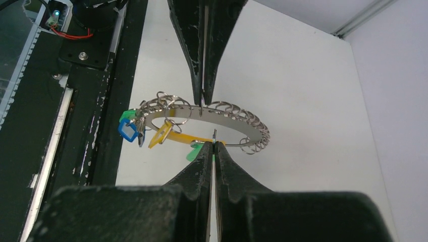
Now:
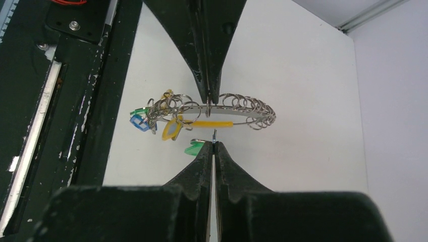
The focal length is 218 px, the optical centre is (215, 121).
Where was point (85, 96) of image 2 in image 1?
[94, 116]
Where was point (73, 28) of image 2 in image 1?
[82, 58]
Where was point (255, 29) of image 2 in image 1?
[249, 43]
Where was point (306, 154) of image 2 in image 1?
[313, 158]
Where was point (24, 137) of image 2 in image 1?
[42, 157]
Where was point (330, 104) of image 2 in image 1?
[333, 107]
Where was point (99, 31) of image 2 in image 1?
[104, 58]
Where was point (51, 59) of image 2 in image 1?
[64, 86]
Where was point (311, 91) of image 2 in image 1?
[312, 96]
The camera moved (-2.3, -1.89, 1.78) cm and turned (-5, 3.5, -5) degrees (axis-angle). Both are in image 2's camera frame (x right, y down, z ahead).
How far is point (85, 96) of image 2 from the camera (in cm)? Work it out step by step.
Same point in image 1: (94, 116)
Lens distortion: small
Corrected for the turn = (94, 116) rotated by (5, -3.5, 5) degrees = (77, 85)
Parallax in y = 85 − 96 = -11 px
Pixels from centre = 85 − 121 = -36 px
Depth = (focal length × move down − pixels from centre × move ahead) ÷ parallax = (218 × (-1.89) − (-36) × 1.78) ÷ (-11) = (-412.02 − (-64.08)) ÷ (-11) = -347.94 ÷ (-11) = 31.6 cm
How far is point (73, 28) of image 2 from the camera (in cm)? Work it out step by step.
Same point in image 1: (82, 58)
Lens distortion: small
Corrected for the turn = (82, 58) rotated by (5, -3.5, 5) degrees = (66, 21)
Parallax in x = 66 − 73 = -7 px, too small to triangulate
Estimated depth ≈ 32.6 cm
